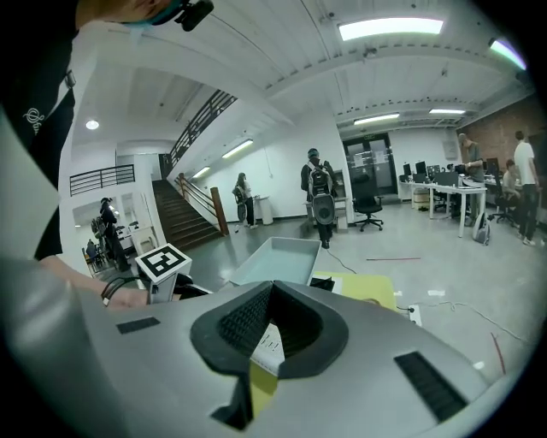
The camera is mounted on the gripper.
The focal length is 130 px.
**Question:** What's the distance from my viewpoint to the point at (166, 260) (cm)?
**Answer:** Estimated at 16.0 cm.

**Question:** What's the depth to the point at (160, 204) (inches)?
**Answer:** The point at (160, 204) sits about 82.5 in away.

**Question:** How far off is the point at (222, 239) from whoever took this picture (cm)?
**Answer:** Roughly 296.2 cm from the viewpoint.

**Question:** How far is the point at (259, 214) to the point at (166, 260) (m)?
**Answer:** Roughly 3.930 m in a straight line.

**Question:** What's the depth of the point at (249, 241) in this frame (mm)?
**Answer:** The depth is 2501 mm.

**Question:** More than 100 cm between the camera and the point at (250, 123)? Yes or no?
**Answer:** Yes

